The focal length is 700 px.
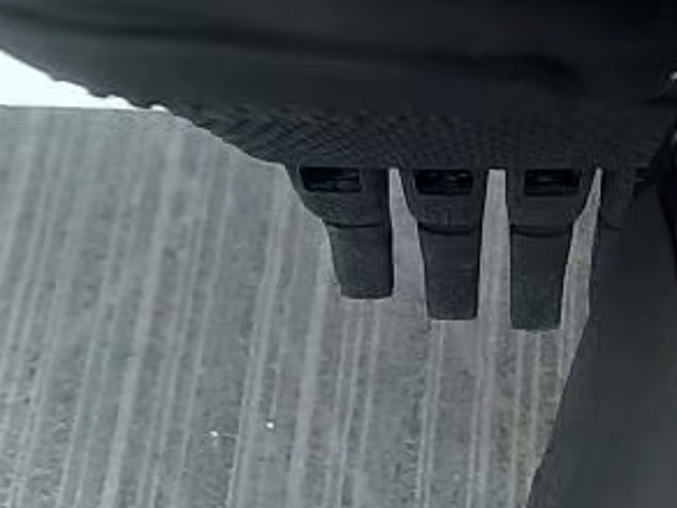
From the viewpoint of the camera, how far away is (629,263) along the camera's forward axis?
6.5 centimetres

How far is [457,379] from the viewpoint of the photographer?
57.3cm

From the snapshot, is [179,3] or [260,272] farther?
[260,272]

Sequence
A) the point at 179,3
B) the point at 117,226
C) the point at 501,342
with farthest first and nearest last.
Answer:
1. the point at 117,226
2. the point at 501,342
3. the point at 179,3

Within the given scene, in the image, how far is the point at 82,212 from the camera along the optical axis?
707 millimetres

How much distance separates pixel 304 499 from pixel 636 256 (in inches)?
22.04

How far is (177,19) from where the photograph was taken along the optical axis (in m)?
0.061

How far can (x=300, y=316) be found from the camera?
62.4cm

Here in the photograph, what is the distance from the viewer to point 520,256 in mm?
137

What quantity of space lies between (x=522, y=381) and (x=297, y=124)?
509mm

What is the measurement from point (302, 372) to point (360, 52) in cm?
56.3

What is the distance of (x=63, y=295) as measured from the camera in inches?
27.20

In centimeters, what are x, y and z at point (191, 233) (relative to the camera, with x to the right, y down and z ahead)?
(-12.3, -1.7, 67.3)

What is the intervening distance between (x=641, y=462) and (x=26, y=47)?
0.067m

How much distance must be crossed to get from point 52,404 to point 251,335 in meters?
0.174

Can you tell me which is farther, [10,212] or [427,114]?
[10,212]

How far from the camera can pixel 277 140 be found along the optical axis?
9.3 cm

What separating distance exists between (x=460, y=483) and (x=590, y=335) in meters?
0.514

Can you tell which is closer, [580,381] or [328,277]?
[580,381]

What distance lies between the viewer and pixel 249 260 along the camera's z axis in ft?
2.135

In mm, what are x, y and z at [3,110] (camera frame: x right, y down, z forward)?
(-298, -132, 759)

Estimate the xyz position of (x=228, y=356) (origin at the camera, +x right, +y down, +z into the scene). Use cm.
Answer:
(-8.8, 8.7, 63.4)

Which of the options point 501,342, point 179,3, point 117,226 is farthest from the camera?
point 117,226
